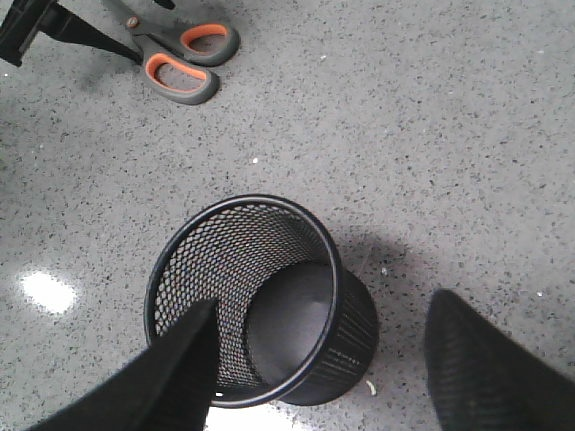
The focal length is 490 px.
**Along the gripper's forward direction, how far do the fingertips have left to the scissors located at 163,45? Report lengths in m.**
0.341 m forward.

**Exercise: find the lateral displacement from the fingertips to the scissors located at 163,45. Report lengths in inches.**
Looks like 5.2 in left.

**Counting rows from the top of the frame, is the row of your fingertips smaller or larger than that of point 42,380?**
The row number is smaller for the fingertips.

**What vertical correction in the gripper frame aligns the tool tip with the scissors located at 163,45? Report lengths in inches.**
It's 1.8 in up in the gripper's frame.

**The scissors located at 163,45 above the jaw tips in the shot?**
Yes.

